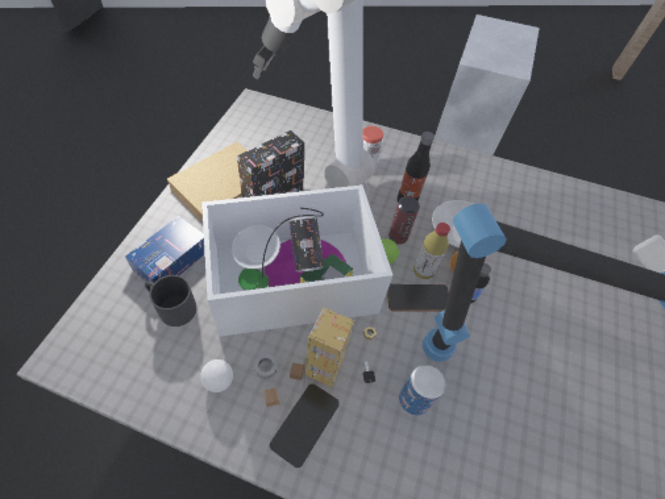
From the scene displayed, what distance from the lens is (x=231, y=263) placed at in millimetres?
1097

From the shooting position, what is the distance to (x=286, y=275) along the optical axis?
42.74 inches

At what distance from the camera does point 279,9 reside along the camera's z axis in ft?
3.180

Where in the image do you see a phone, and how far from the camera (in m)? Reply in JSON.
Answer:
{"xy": [418, 298], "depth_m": 1.078}

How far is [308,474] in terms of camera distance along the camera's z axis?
0.833 metres

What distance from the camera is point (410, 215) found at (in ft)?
3.547

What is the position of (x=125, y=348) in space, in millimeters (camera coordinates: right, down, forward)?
(-463, 221, 947)

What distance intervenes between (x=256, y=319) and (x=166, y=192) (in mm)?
516

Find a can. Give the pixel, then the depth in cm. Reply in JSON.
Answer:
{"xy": [403, 220], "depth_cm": 109.9}

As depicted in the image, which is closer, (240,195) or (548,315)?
(548,315)

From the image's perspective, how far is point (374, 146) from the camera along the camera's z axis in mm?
1236

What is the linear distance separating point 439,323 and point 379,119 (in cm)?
200.0

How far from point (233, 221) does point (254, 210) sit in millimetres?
64

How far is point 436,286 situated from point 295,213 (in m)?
0.392

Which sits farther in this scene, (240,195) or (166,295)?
(240,195)

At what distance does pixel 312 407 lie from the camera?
0.900 m

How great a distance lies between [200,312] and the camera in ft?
3.326

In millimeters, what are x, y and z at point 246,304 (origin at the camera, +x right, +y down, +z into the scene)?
(-177, 114, 891)

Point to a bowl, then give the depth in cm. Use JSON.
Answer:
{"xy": [254, 245], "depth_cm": 104.7}

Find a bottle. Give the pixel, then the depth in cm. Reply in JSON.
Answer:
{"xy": [432, 252], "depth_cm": 103.0}
